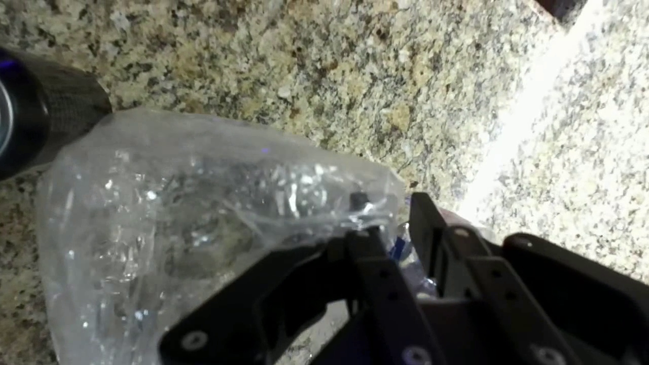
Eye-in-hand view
In the actual world, point x=177, y=113 is how far from point x=616, y=283? Roughly is fine. Don't use digits. twenty-seven centimetres
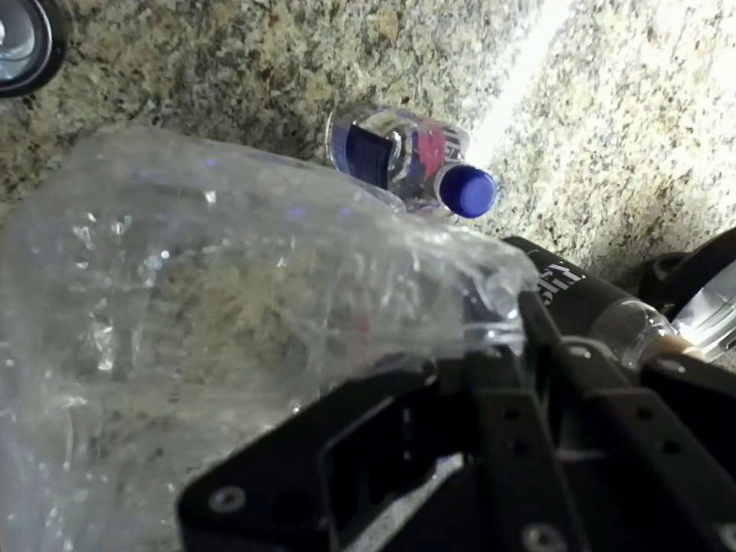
In the actual world, point x=271, y=67 is how far from point x=500, y=106? Roughly is fine. Don't use digits. twenty-two centimetres
